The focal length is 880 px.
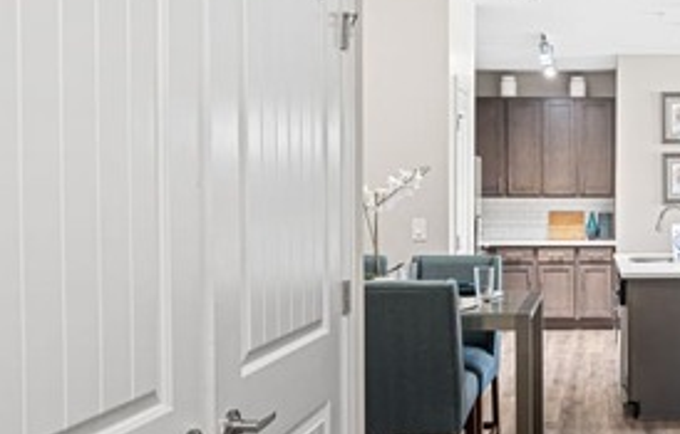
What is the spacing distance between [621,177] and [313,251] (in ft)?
20.9

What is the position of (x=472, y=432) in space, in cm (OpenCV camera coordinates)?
(54, 87, 356)

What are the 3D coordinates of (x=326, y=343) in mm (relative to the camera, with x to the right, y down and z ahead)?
(-22, 308, 2223)

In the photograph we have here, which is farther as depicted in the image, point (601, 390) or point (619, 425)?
point (601, 390)

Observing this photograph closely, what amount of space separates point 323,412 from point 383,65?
9.58 feet

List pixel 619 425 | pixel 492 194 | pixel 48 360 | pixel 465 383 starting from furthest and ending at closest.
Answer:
pixel 492 194, pixel 619 425, pixel 465 383, pixel 48 360

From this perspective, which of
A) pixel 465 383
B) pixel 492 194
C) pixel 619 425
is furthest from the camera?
pixel 492 194

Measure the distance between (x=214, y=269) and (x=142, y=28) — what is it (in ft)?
1.44

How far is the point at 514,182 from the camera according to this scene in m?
8.62

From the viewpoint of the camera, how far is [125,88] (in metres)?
1.30

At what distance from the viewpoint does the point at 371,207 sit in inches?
166

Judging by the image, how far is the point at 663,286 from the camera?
189 inches

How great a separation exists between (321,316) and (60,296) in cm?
106

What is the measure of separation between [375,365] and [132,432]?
1.75 m

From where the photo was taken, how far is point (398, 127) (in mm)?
4831

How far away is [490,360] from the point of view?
3.83 meters

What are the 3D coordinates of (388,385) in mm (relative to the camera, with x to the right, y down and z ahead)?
(176, 570, 3042)

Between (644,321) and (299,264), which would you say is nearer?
(299,264)

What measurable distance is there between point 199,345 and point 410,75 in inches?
135

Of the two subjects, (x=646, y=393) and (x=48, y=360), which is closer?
(x=48, y=360)

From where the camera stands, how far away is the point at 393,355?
302cm

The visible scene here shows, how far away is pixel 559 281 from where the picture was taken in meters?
8.26

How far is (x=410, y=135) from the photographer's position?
4.82 meters
